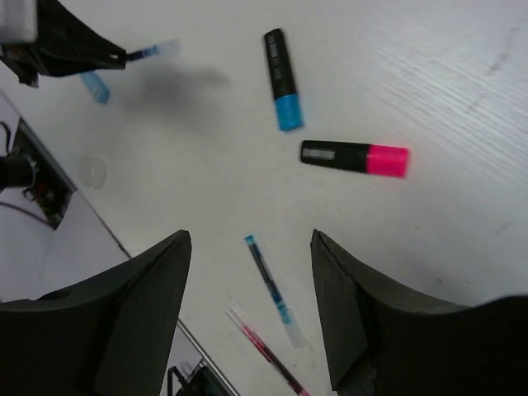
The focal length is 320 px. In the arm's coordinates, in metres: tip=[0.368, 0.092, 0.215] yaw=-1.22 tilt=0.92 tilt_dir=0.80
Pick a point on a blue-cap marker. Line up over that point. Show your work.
Blue-cap marker: pixel (281, 73)
Going straight down, the gripper lands at: (359, 204)
Error right in the image ≈ -0.080 m
Error up in the image ≈ 0.134 m
Image right, in the arm's axes = (cos(yaw), sin(yaw)) = (cos(-1.22), sin(-1.22)) = (0.344, -0.939)
Image up, in the arm's axes = (-sin(yaw), cos(yaw)) = (0.939, 0.344)
Move = error right · image right + error up · image up = -0.080 · (0.344, -0.939) + 0.134 · (0.939, 0.344) = (0.098, 0.121) m
New position = tip + move = (0.368, 0.092) + (0.098, 0.121) = (0.466, 0.213) m
Length of the move = √(0.098² + 0.121²) = 0.156 m
Lined up to begin with (within 0.02 m)? 0.156 ≥ 0.02, so no
